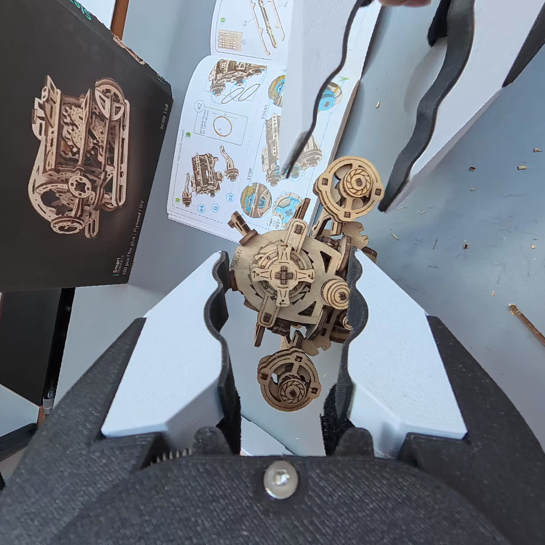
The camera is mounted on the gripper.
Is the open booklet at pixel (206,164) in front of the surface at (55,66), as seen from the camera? No
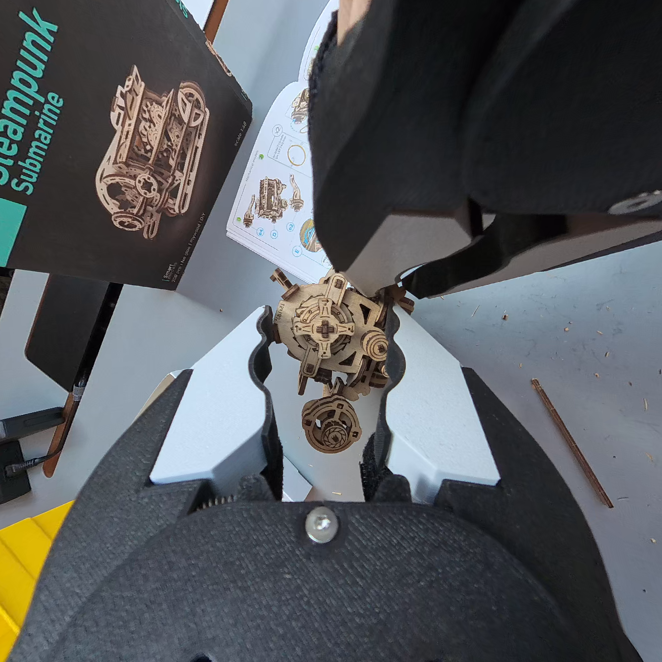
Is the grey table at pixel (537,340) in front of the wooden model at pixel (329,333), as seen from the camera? No
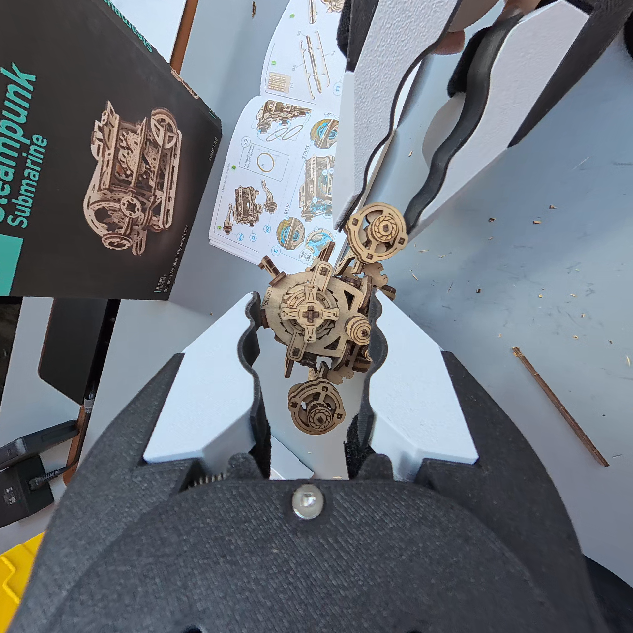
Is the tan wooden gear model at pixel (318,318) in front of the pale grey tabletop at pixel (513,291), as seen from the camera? Yes
